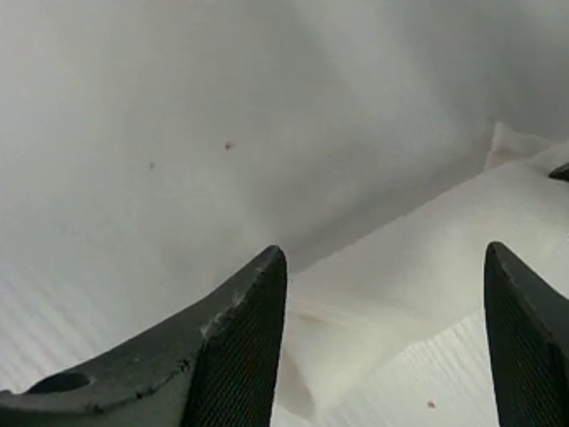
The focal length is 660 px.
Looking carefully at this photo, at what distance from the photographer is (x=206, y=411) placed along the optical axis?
0.088 m

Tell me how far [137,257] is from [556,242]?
174mm

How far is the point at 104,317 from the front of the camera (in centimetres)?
24.9

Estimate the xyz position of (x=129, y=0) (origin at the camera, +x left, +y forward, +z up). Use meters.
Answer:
(0.057, 0.246, 0.078)

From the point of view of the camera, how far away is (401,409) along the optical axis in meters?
0.275

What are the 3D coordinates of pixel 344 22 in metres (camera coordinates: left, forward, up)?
(-0.025, 0.264, 0.078)

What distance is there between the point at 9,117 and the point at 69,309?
0.230 ft

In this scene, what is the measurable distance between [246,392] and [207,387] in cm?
2.3

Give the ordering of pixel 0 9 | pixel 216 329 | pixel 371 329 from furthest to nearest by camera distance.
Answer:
pixel 371 329, pixel 0 9, pixel 216 329

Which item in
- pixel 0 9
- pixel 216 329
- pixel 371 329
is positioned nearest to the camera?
pixel 216 329

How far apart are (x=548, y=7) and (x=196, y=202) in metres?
0.182

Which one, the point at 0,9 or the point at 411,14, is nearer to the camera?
the point at 0,9

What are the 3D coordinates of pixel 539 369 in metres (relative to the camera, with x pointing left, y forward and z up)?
(-0.035, 0.088, -0.022)

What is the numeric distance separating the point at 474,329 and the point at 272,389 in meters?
0.170

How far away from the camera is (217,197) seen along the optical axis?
25.6 centimetres

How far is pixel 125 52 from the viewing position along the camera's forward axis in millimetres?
247

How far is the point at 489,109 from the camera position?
279 millimetres

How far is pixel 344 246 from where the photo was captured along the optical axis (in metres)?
0.267

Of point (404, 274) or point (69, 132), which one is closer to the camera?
point (69, 132)

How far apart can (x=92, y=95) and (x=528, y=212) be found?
177 mm

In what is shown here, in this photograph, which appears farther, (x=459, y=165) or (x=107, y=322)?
(x=459, y=165)

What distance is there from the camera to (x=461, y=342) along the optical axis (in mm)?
280

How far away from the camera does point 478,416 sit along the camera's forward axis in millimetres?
283
